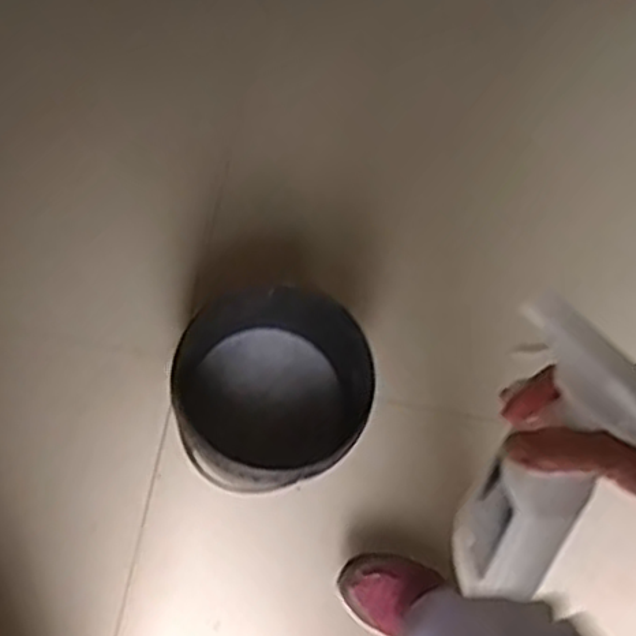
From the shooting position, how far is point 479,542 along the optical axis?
1.898ft

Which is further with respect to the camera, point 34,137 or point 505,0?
point 505,0

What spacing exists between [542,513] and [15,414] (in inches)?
32.49

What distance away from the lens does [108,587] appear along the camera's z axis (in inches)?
42.03

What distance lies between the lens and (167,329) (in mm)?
1216

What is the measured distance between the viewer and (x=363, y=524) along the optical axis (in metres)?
1.125

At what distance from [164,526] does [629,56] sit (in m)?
1.156

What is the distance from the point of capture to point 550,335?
41.8cm

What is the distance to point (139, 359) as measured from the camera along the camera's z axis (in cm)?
115.4

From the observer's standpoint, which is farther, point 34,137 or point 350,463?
point 34,137

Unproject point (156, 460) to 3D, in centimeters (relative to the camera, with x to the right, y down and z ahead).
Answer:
(-20.5, 18.0, 110.8)

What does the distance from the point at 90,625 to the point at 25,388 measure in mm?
311

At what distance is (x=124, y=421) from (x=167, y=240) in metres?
0.300

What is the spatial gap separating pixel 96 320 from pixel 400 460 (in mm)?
454

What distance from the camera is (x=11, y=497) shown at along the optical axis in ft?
3.593

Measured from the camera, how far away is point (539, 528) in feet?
1.611

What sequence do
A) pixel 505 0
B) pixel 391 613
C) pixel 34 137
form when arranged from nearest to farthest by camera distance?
pixel 391 613 → pixel 34 137 → pixel 505 0

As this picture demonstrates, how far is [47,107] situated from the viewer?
130.3 cm

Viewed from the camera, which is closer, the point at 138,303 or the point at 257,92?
the point at 138,303

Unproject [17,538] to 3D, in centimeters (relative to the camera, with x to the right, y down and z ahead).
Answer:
(-36.9, 27.0, 107.8)

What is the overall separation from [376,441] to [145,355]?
329 mm

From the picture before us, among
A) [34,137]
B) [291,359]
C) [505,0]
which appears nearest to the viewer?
[291,359]

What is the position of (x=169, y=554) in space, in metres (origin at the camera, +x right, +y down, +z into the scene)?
(-0.182, 0.290, 1.078)
